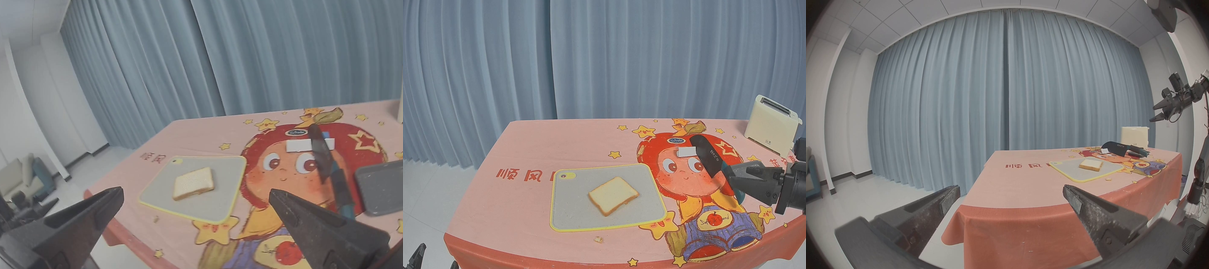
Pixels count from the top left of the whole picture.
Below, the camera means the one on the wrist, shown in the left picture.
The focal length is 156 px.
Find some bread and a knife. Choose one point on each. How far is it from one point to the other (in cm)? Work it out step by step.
Bread: pixel (193, 182), depth ≈ 35.5 cm
Knife: pixel (329, 166), depth ≈ 21.1 cm
Difference in the image plane ≈ 24.7 cm
Depth difference = 35.5 − 21.1 = 14.4 cm
Total distance = √(difference in the image plane² + depth difference²) = √(24.7² + 14.4²) = 28.6 cm
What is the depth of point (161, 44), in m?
1.310
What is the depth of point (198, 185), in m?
0.342
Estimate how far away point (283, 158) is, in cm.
34.1
